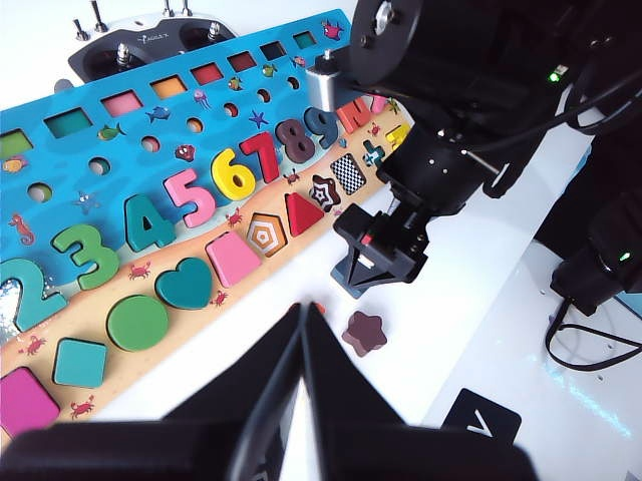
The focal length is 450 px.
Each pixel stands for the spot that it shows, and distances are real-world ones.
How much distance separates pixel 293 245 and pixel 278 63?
0.585 ft

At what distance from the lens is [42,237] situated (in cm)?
27.4

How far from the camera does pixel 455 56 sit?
7.65 inches

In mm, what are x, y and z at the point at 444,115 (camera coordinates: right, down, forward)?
(60, -66, 239)

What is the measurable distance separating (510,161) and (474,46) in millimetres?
85

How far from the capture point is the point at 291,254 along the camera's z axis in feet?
1.256

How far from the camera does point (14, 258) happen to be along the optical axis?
262mm

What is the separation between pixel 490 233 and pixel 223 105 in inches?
12.52

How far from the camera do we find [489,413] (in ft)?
1.337

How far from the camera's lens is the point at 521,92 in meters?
0.222

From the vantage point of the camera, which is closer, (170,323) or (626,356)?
(170,323)

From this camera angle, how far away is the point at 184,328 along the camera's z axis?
0.311 meters

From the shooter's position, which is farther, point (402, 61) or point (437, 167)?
point (437, 167)

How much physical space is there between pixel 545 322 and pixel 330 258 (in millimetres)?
263

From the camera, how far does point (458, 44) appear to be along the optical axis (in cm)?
19.1

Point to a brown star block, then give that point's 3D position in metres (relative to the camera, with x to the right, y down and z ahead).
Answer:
(363, 334), at (0.027, 0.074, 0.362)

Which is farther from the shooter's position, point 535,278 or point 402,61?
point 535,278

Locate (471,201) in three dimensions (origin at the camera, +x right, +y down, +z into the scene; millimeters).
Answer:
(167, -47, 535)
